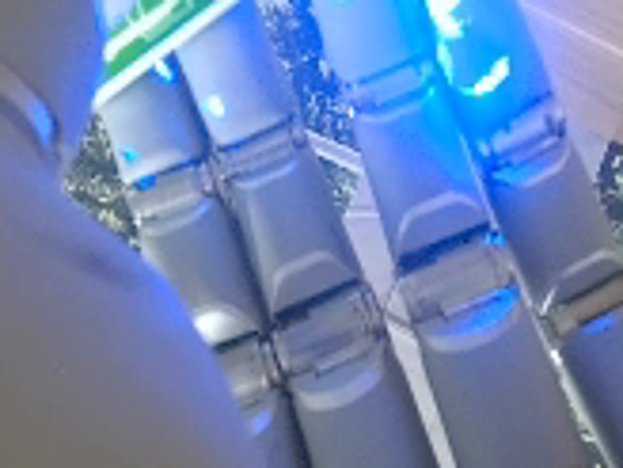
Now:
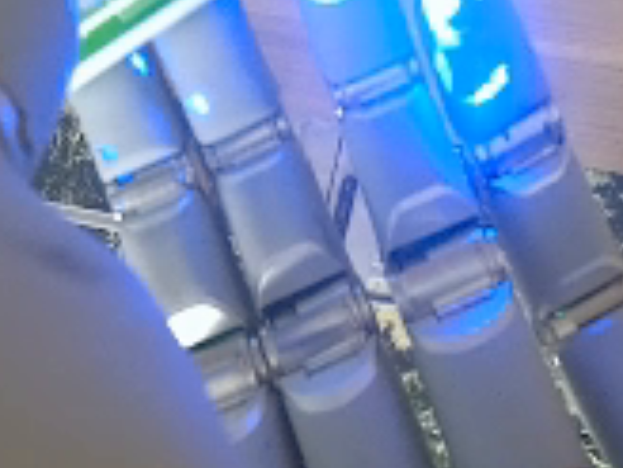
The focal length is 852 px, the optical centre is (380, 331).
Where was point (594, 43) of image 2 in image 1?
out of view
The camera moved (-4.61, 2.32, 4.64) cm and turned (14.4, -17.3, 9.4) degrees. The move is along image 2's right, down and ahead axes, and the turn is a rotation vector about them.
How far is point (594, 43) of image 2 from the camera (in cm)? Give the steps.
Same point in image 1: out of view, so can't triangulate
Depth ≈ 37.9 cm
